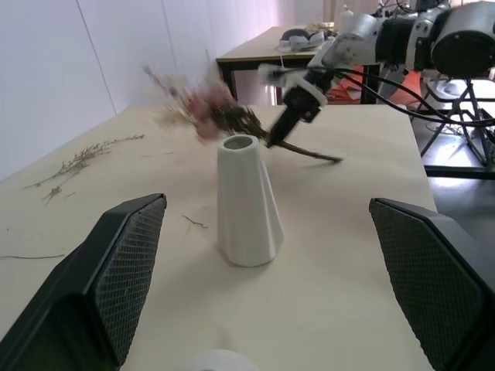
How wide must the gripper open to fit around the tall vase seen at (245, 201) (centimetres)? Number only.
5.8
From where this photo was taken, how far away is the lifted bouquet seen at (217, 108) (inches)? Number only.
15.9
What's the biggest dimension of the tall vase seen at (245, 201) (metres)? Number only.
0.143
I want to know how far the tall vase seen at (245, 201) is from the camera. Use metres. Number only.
0.304
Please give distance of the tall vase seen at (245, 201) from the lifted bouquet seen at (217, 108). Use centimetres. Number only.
16.0
